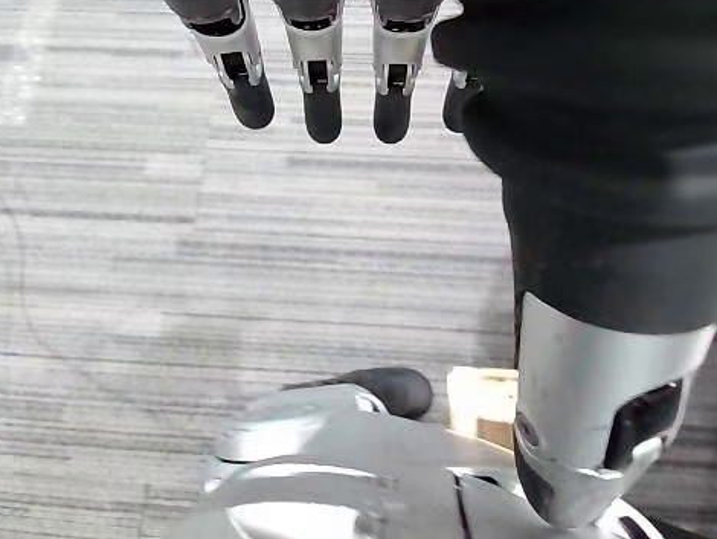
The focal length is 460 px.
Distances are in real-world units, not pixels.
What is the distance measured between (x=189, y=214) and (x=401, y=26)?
605 millimetres

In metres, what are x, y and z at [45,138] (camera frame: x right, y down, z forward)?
(-0.483, -0.203, 0.708)

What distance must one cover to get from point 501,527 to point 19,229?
770 mm

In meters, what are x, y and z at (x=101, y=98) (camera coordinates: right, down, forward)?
(-0.410, -0.274, 0.729)

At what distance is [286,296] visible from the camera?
65.0 centimetres

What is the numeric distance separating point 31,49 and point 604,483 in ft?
3.206

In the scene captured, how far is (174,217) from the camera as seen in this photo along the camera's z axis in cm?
68.1

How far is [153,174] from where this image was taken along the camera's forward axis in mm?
699

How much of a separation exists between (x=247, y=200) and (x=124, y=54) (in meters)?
0.342

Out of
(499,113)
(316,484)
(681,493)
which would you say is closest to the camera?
(499,113)

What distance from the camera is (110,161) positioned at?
0.705m

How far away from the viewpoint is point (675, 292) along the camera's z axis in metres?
0.064

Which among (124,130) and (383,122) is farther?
(124,130)

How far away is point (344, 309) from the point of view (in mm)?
644

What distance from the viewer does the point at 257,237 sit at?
67.2cm

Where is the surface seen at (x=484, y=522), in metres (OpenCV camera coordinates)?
(0.043, 0.087, 0.161)

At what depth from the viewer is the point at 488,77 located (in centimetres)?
6.3

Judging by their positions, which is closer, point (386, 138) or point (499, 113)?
point (499, 113)

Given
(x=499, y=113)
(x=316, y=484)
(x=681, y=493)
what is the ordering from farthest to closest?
(x=681, y=493)
(x=316, y=484)
(x=499, y=113)

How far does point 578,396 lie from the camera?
0.260 ft

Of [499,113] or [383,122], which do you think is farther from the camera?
[383,122]

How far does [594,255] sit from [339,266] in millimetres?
598

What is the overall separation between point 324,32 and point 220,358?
55.4 centimetres
